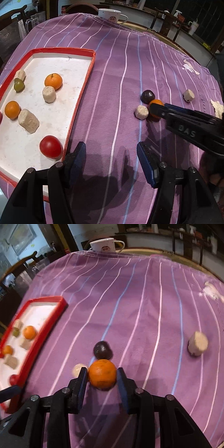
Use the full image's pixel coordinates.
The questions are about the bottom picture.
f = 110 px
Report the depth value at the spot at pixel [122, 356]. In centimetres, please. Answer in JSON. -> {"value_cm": 14.6}
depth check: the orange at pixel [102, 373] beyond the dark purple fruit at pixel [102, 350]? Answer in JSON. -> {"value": false}
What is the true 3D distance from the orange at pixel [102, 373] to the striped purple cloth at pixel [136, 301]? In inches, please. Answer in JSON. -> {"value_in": 5.9}
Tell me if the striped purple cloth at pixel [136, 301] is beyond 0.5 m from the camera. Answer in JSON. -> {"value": false}
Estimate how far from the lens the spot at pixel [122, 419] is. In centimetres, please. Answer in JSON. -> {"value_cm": 10.1}
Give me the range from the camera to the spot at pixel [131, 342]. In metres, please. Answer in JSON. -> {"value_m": 0.156}
